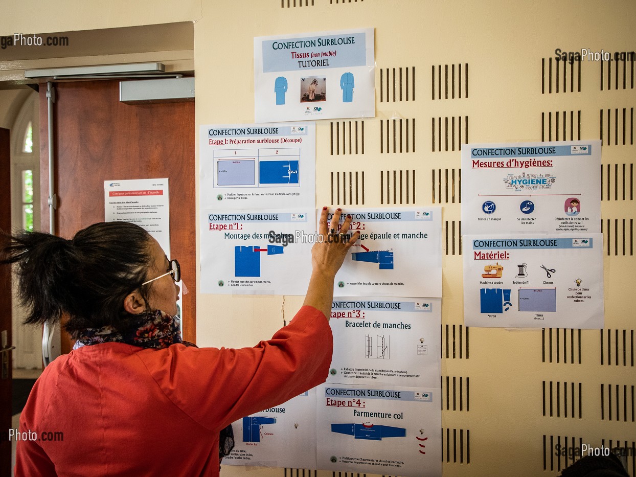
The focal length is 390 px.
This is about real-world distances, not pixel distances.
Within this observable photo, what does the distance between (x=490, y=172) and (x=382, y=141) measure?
315mm

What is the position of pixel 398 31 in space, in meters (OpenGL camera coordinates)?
(0.23, 0.60, -1.13)

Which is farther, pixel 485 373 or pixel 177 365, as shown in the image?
pixel 485 373

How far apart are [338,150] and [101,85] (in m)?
0.98

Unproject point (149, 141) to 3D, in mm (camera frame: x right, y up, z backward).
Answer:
(-627, 361, -1426)

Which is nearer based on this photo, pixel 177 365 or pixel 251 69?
pixel 177 365

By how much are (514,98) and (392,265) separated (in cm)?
58

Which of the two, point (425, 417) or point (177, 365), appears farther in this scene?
point (425, 417)

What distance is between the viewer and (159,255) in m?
0.94

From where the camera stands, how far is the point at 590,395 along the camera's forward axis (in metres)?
1.09

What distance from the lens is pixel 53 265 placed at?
31.6 inches

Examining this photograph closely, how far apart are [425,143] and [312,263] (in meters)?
0.48

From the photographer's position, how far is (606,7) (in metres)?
1.07

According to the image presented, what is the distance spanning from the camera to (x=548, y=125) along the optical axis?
109 centimetres

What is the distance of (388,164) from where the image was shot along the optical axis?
1146 mm

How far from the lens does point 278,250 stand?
1.19m

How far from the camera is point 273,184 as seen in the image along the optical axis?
46.7 inches

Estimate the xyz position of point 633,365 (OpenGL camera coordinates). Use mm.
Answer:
(864, -348, -1084)

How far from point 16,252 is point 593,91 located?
152 centimetres

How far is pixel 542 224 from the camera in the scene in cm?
110

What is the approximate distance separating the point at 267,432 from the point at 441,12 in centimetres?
135
